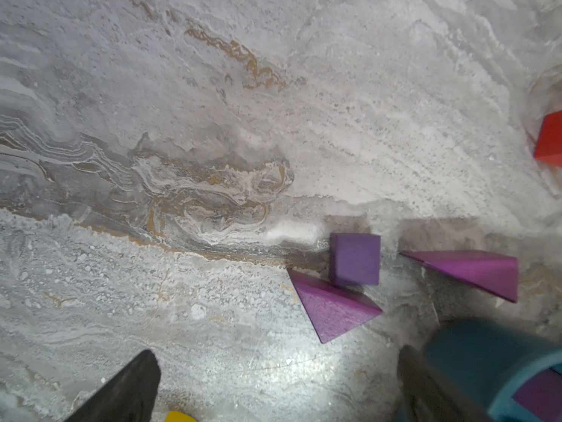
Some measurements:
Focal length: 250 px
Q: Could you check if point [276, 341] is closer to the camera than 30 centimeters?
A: yes
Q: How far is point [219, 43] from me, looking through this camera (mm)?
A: 163 millimeters
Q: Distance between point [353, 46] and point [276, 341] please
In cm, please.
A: 19.0 centimeters
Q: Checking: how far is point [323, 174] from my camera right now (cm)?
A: 17.0 centimeters
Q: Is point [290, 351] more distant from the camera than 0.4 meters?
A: no
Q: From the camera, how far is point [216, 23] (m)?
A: 0.163 meters
